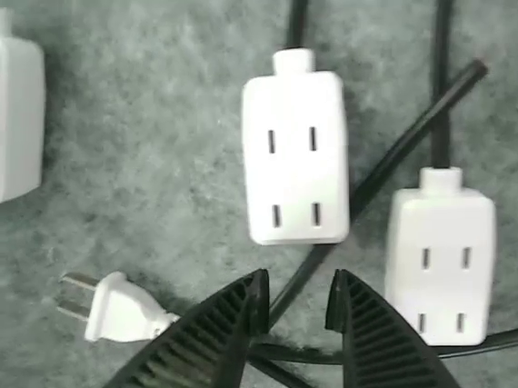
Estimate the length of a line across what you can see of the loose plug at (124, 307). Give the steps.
Actual span ~ 4.5 cm
Edges: (58, 307), (162, 307)
Apparent span = 162 - 58 = 104 px
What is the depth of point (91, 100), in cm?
15.1
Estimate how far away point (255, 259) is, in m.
0.158
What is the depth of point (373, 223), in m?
0.153
